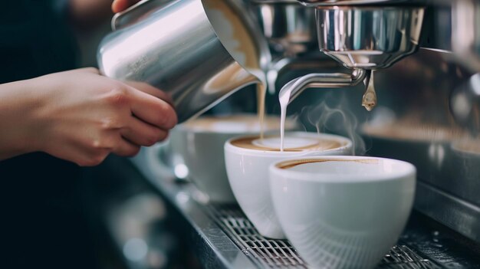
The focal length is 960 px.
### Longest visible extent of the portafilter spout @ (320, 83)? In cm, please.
Around 6.2 cm, longest side.

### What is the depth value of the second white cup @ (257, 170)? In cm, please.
The second white cup @ (257, 170) sits about 66.1 cm away.

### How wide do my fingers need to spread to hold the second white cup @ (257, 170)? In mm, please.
Close to 82 mm.

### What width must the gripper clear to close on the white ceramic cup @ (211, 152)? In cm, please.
Maybe 8.1 cm.

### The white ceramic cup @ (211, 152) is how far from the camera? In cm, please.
It's about 81.4 cm away.

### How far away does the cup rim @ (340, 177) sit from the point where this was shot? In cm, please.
56.1 cm from the camera.

